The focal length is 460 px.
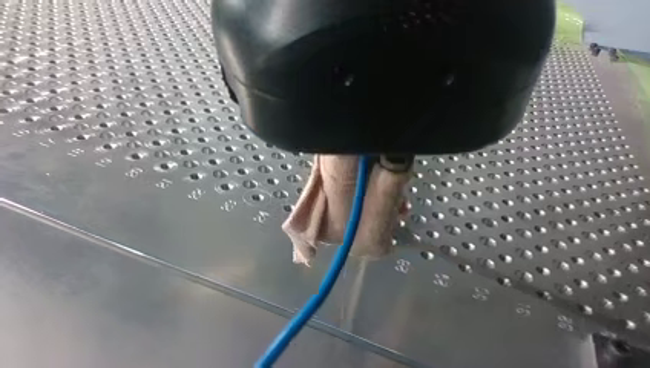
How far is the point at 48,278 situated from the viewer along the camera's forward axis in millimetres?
196

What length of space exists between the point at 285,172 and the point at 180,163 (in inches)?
2.52

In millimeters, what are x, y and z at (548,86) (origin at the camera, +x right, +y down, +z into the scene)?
(242, -125, 521)

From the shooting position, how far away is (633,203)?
0.33m

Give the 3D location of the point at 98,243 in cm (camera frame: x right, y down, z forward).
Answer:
(-10.8, 2.1, 21.8)

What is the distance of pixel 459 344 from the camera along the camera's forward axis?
201 mm

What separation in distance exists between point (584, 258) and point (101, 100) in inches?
13.08

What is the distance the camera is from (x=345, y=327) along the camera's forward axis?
0.20 m

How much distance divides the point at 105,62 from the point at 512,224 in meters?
0.34

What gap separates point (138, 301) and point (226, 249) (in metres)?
0.05

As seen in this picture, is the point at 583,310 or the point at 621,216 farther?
the point at 621,216

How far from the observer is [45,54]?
382mm

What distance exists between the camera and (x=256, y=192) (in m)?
0.27

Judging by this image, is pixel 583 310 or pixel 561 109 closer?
pixel 583 310

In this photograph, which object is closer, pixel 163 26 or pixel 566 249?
pixel 566 249

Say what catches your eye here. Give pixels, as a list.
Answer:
- blue cable (322,285)

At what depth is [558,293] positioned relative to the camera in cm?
23.8

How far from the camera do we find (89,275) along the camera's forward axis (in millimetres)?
201
